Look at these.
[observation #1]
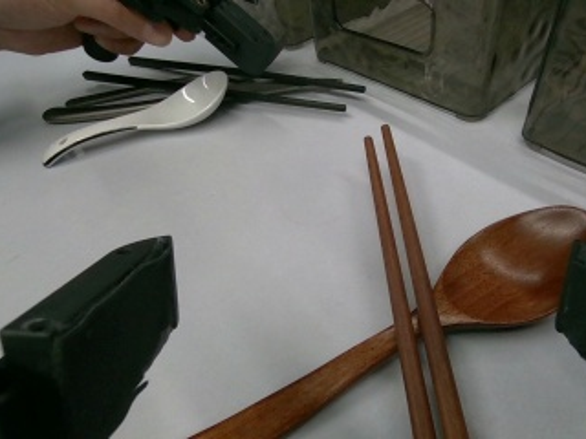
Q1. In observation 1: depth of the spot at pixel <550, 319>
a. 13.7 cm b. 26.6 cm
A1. a

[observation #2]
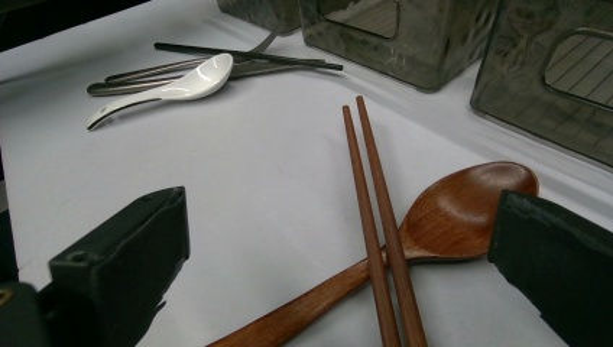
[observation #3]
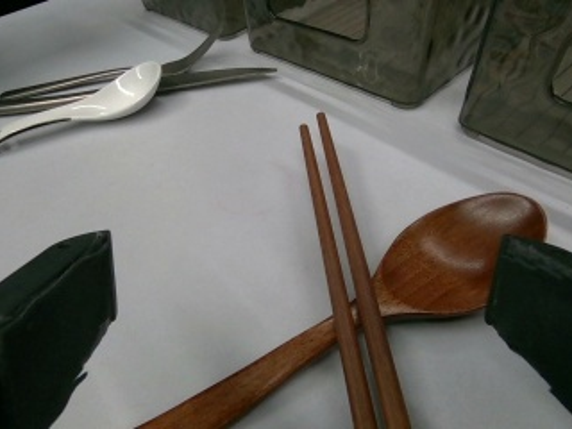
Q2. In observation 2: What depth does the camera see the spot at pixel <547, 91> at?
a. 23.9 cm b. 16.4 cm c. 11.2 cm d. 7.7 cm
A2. b

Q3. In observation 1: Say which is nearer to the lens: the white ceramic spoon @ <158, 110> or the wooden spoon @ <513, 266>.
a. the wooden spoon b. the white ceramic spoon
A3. a

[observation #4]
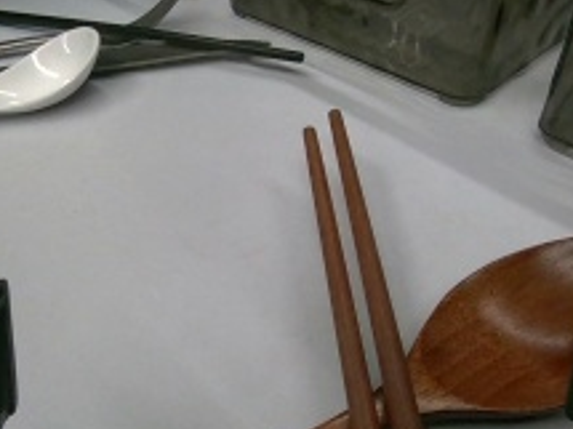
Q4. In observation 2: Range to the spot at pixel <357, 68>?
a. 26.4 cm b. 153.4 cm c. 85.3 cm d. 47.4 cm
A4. a

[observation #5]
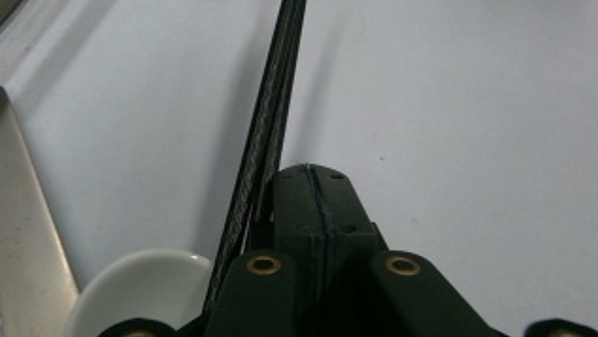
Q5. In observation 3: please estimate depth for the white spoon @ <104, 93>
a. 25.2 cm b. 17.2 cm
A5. a

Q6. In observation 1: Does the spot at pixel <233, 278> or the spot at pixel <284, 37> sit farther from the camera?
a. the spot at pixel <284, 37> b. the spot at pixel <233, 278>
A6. a

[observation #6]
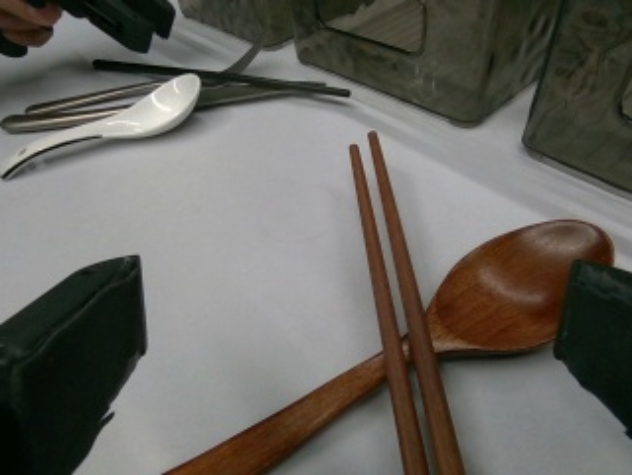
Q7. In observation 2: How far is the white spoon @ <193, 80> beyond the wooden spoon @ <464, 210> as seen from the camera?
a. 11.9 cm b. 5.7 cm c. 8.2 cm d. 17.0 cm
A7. a

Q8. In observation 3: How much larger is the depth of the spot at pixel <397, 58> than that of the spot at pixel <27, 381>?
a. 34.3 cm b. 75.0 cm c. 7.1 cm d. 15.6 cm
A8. d

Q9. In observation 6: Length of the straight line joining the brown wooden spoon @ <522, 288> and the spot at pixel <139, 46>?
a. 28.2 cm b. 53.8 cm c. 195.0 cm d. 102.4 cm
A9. a

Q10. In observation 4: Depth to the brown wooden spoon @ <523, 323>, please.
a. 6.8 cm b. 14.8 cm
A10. b

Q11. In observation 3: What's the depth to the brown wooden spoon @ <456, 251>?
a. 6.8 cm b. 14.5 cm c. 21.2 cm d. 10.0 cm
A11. b

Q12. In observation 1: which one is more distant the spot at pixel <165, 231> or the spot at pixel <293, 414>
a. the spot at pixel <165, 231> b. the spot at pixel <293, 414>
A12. a

